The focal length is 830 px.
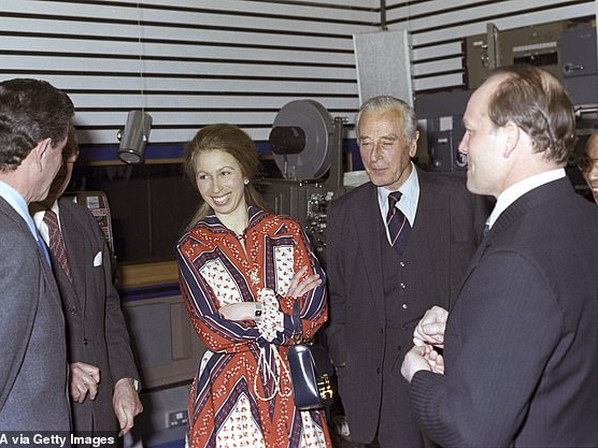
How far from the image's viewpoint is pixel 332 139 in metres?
4.63

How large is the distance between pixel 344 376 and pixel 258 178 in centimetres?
170

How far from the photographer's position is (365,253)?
139 inches

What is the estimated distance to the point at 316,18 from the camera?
23.5 feet

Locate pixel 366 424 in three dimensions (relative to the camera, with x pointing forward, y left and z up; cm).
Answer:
(350, -28, -85)

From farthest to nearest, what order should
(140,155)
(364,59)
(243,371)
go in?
(364,59), (140,155), (243,371)

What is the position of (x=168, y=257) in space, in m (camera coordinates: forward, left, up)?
(5.53, 0.87, -0.22)

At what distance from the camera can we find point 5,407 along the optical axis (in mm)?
2247

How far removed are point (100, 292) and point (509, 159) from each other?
175 cm

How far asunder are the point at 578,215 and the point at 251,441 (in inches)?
65.6

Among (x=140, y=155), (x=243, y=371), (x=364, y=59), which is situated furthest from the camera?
(x=364, y=59)

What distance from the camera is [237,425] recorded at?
126 inches

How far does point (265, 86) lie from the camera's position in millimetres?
6837

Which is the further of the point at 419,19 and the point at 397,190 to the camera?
the point at 419,19

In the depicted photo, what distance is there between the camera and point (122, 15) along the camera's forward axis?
603cm

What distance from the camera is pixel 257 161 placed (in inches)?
143

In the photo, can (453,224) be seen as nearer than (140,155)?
Yes

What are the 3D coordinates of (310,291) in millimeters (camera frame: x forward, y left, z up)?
(3347, -45, -273)

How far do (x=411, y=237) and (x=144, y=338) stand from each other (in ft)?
7.21

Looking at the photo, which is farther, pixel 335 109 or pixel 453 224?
pixel 335 109

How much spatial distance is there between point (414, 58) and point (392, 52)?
1281mm

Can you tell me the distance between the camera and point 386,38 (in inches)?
246

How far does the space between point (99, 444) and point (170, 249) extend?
3.11 meters
